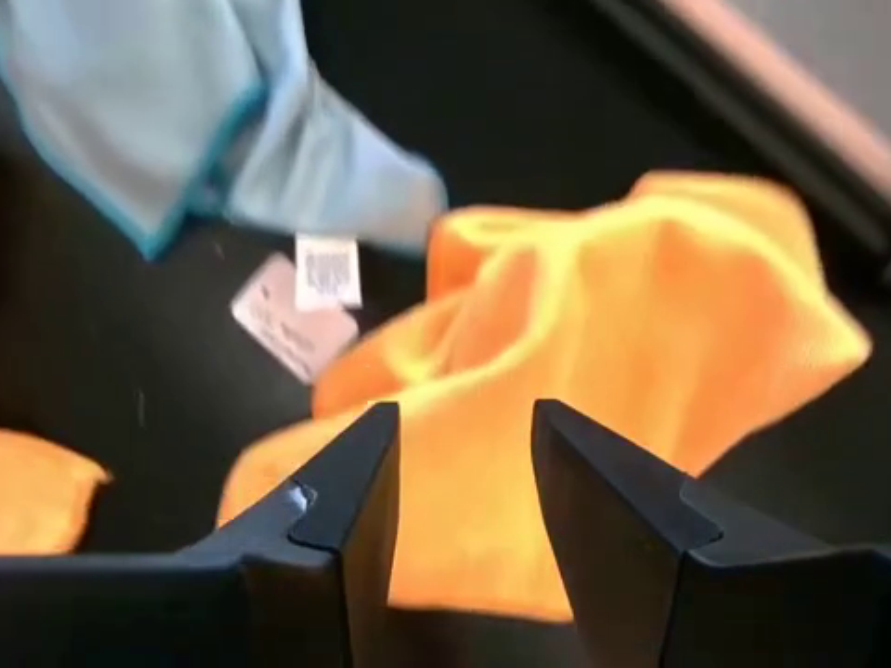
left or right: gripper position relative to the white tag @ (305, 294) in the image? right
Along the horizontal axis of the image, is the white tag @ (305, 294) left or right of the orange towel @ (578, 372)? left
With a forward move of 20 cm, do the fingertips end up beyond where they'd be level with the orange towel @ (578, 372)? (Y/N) Y
